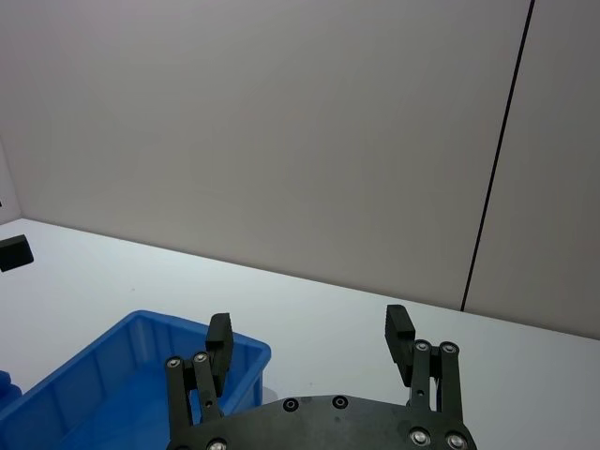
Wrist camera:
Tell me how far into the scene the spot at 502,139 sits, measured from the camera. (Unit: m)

Approximately 0.469 metres.

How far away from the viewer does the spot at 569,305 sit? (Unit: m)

The camera is 0.508 metres from the spot at 569,305.

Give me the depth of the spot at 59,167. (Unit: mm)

The spot at 59,167 sits about 773 millimetres away.

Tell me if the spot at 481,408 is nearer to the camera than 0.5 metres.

yes

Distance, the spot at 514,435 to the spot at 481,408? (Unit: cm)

I get 3.8 centimetres.

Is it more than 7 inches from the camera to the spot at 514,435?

yes

